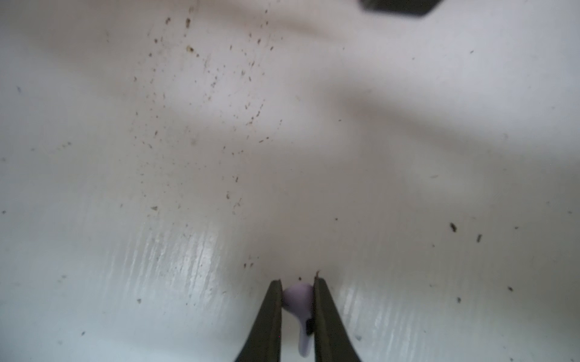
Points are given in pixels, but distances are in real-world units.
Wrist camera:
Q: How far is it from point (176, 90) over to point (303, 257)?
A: 10.6 cm
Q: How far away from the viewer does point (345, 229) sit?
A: 10.9 cm
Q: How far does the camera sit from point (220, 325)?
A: 10.4 cm
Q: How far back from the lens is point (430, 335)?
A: 11.0 cm
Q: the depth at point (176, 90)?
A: 10.6 cm
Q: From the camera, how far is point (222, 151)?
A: 10.6 cm
